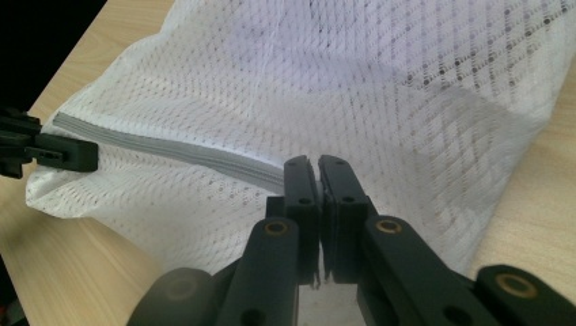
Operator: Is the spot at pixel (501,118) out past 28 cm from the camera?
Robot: No
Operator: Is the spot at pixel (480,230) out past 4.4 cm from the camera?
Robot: Yes
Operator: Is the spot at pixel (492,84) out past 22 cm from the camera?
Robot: No
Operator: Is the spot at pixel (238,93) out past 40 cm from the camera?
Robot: No
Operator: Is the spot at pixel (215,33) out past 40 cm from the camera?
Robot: No
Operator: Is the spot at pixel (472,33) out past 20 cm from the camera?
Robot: No
